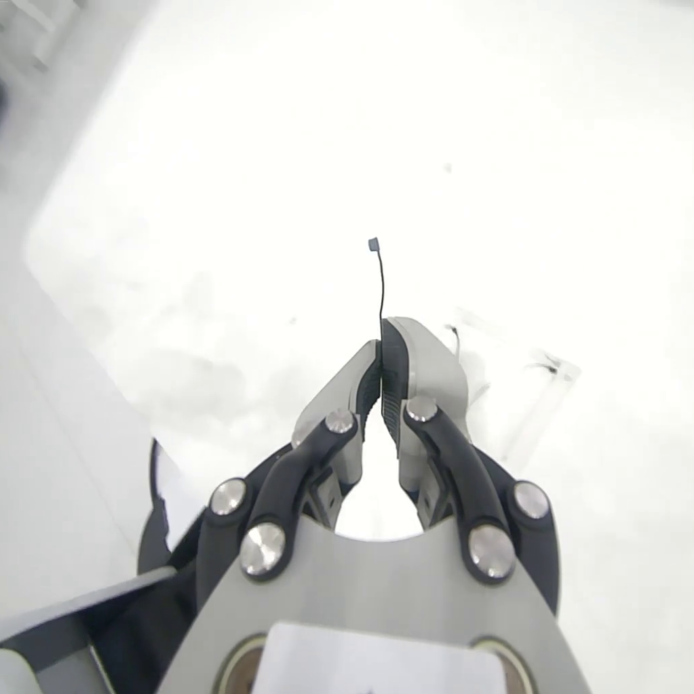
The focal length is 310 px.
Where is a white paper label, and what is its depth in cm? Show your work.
Pixel: (311, 670)
Edges: (258, 669), (502, 669)
Size in pixels = 502 − 258 = 244 px
True size ≈ 3.7 cm
Depth = focal length × true size ÷ size in pixels = 310 × 3.7 ÷ 244 = 4.7 cm
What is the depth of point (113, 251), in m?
0.401
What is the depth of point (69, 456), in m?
1.357
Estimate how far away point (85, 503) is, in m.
1.297
